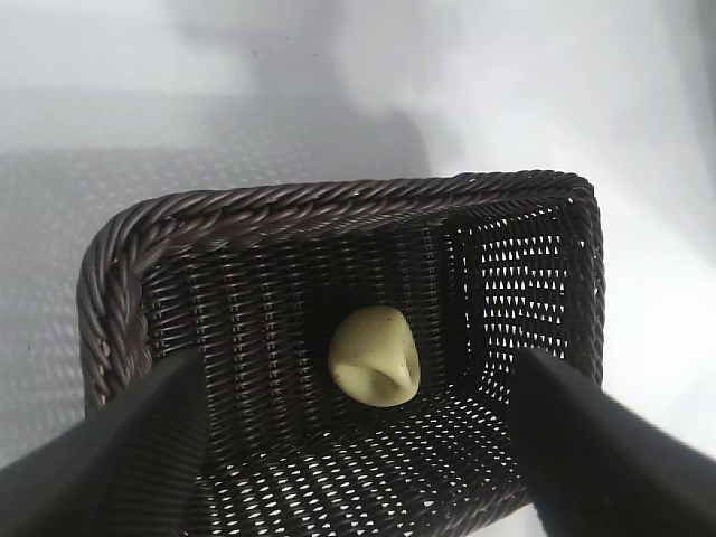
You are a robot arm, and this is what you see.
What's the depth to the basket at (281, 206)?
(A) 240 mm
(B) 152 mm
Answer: A
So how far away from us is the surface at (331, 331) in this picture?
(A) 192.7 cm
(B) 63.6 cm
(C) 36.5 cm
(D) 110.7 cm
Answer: C
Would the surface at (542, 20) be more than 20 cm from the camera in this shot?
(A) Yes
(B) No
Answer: A
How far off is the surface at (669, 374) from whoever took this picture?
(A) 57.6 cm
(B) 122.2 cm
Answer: A
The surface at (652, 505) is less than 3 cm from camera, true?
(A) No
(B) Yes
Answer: A
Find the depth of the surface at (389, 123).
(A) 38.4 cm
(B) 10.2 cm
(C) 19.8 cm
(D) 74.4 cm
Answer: A
